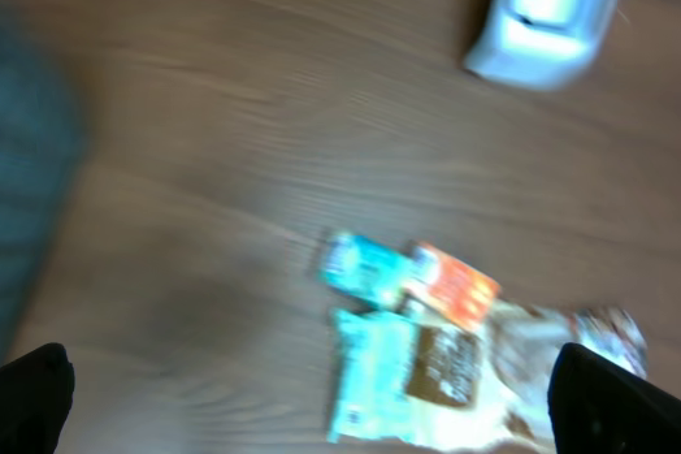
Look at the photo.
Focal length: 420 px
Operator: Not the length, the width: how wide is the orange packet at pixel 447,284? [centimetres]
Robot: The orange packet at pixel 447,284: about 5.0 cm.
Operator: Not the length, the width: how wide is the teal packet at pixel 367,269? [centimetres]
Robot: The teal packet at pixel 367,269: about 5.1 cm.
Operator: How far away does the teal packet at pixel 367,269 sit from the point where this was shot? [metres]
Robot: The depth is 0.384 m.
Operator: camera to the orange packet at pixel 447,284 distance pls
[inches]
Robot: I'd say 15.4 in.
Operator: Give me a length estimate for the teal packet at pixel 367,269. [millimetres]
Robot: I make the teal packet at pixel 367,269 about 74 mm.
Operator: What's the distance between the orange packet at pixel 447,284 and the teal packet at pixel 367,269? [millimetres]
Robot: The distance is about 79 mm.
